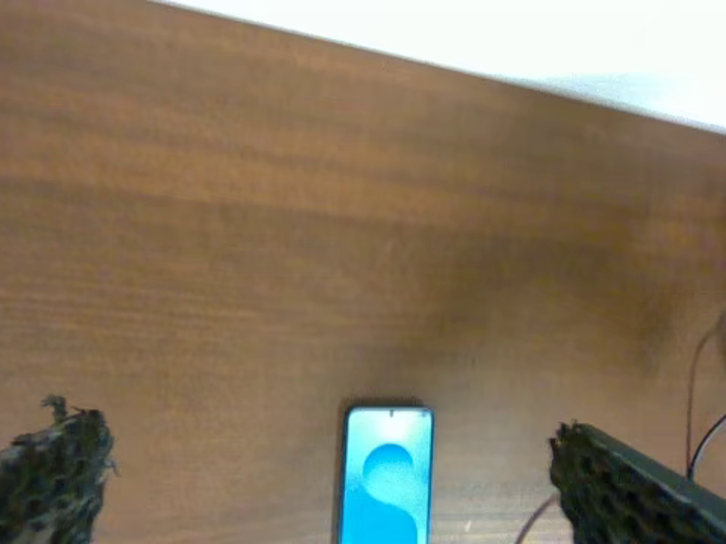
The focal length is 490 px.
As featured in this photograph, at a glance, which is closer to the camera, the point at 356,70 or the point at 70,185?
the point at 70,185

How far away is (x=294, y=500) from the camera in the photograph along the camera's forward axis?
37.1cm

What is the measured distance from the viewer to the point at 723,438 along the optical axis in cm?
53.6

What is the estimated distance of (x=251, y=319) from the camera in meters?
0.372

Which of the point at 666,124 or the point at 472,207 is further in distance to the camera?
the point at 666,124

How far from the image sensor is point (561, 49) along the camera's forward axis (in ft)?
1.392

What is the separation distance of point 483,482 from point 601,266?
0.240m

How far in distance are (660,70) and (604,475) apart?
19.21 inches

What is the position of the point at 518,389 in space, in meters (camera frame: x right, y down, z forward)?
(0.140, 0.106, 0.451)

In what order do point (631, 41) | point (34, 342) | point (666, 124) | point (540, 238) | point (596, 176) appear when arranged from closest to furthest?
1. point (34, 342)
2. point (631, 41)
3. point (540, 238)
4. point (596, 176)
5. point (666, 124)

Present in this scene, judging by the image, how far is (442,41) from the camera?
0.416 m

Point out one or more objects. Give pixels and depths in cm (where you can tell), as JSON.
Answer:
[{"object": "brown wood-grain bench", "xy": [235, 227], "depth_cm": 37.2}, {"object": "bright blue screen", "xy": [384, 482], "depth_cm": 38.9}, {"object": "thin black cable", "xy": [711, 431]}]

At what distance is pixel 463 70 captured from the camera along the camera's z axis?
1.503 feet

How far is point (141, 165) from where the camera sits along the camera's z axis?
352 millimetres

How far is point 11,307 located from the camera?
1.034ft

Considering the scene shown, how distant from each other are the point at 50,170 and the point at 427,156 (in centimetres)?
29.6

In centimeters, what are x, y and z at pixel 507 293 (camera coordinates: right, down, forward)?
(13.1, 2.0, 45.5)

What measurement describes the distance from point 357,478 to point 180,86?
13.02 inches
